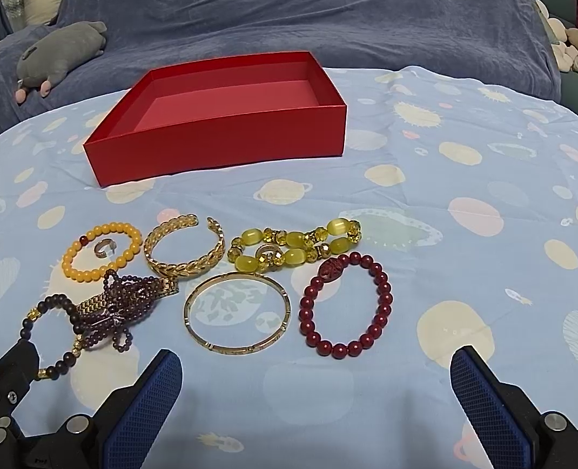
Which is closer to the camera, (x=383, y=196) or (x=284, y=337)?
(x=284, y=337)

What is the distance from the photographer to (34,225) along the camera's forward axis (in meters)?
0.259

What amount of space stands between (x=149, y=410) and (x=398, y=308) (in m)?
0.141

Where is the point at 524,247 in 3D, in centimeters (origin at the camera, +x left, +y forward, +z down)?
(-17.6, 20.8, 0.7)

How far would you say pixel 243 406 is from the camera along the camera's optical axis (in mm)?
144

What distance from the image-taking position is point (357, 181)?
0.268m

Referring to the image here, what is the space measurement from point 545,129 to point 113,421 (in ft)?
1.854

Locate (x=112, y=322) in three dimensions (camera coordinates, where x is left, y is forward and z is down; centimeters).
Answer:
(10.2, 16.8, 4.8)

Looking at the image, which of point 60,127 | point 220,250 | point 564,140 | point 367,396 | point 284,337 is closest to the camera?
point 367,396

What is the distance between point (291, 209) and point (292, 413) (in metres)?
0.146

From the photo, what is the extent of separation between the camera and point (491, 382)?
0.256 ft

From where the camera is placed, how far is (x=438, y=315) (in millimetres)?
173

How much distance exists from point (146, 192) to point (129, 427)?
0.236 m

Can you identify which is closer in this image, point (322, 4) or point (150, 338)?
point (150, 338)

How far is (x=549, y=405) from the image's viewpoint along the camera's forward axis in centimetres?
12.2

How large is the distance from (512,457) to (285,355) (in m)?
0.123

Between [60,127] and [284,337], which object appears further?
[60,127]

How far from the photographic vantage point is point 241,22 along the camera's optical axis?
3.568ft

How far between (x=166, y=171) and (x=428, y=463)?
0.968 ft

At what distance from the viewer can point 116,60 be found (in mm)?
952

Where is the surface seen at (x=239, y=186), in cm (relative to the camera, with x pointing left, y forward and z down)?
(4.1, 27.1, -3.9)

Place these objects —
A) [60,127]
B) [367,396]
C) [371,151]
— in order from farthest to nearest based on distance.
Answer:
[60,127]
[371,151]
[367,396]

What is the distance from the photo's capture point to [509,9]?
0.926 m
